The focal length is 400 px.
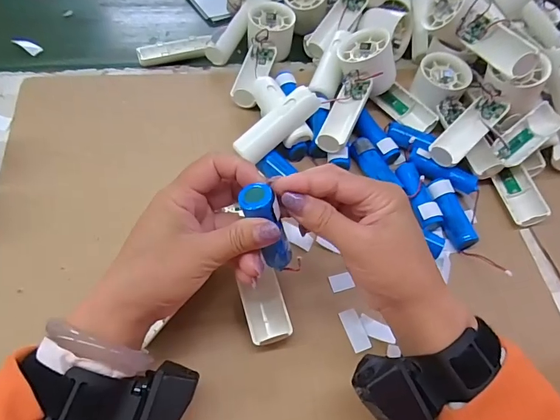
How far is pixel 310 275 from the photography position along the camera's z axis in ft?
1.201

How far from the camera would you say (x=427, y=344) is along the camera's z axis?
0.259m

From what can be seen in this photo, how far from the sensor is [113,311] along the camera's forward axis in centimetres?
24.2

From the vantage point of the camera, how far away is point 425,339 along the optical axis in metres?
0.259

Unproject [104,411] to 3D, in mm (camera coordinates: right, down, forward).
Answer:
(-104, 120, 241)

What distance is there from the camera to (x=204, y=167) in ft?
0.854

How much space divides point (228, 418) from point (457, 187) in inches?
12.08

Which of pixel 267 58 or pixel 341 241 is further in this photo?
pixel 267 58

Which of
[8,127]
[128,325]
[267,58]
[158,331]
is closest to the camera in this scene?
[128,325]

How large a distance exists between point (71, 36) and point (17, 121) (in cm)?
16.2

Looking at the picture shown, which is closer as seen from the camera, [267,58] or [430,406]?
[430,406]

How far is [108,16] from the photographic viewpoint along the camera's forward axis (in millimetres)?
547

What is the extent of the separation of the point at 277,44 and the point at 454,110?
22.3 cm

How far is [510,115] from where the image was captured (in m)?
0.429

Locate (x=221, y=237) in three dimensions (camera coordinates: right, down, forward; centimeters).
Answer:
(-3.6, 1.7, 24.9)

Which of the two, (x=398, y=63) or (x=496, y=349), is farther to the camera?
(x=398, y=63)

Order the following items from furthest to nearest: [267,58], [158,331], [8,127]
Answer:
[267,58], [8,127], [158,331]

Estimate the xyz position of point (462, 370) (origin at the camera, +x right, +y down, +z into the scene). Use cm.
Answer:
(11.3, 9.9, 25.1)

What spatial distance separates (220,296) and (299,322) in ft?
0.242

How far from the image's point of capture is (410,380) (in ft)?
0.832

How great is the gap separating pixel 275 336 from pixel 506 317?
0.672 feet

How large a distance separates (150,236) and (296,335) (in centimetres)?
16.9

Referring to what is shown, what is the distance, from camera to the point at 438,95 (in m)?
0.444
